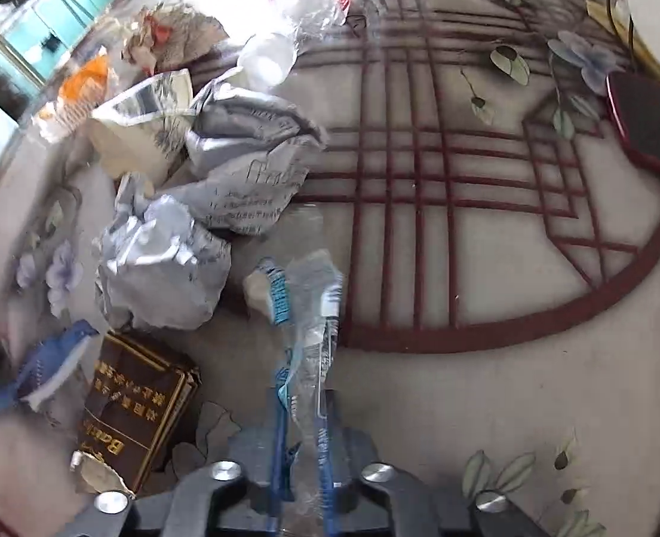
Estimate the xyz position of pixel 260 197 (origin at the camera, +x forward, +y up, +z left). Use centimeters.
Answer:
(15.2, 3.1, 2.9)

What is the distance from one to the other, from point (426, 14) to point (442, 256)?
0.208 m

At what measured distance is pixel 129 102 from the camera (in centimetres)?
14.8

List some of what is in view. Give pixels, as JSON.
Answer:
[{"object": "flattened clear plastic bottle", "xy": [309, 313]}]

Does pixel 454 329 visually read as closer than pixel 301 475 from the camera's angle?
No

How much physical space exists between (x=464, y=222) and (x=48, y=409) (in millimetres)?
251

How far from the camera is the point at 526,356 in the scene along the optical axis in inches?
5.24

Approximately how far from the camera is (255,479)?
0.233ft

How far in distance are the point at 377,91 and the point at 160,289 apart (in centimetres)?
16.6

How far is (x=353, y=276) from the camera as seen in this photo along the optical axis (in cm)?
15.9

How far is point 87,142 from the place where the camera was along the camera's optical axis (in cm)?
24.7

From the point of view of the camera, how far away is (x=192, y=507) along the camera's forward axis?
0.059 m

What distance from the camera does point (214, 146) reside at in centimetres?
13.7

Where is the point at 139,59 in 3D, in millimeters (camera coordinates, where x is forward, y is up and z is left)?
(219, 162, 137)

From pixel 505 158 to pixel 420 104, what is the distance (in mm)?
57

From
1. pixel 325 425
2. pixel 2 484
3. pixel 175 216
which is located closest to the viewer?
pixel 325 425

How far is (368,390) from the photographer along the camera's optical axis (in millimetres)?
140

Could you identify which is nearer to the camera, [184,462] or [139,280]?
[139,280]
